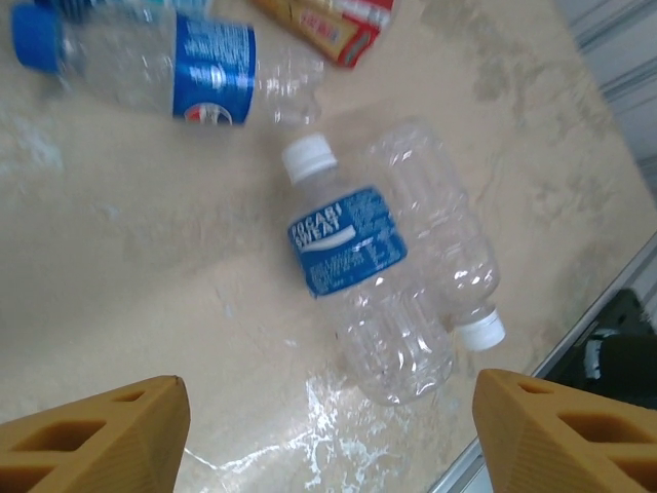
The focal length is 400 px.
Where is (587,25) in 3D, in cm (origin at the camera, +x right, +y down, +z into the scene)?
(35.1, -29.1, 52.8)

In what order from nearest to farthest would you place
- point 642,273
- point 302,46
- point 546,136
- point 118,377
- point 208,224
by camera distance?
point 118,377, point 208,224, point 302,46, point 546,136, point 642,273

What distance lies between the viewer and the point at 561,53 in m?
0.466

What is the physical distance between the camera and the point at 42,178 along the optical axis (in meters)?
0.211

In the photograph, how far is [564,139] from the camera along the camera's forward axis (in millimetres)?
433

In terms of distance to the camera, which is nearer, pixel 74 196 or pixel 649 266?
pixel 74 196

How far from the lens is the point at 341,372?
26.5 cm

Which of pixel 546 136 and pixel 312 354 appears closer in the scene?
pixel 312 354

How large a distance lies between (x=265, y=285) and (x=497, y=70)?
1.087ft

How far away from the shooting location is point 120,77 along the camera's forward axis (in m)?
0.203

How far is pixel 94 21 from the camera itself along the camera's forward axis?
20.2cm

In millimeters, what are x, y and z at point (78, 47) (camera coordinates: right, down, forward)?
(-124, -99, 200)

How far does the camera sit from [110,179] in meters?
0.226

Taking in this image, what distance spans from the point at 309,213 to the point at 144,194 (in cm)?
9.7

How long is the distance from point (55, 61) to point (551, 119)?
44.9cm

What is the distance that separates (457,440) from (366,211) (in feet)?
0.640

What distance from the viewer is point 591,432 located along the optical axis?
0.071 m

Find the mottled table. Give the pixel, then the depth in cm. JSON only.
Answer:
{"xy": [123, 308], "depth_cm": 21.6}
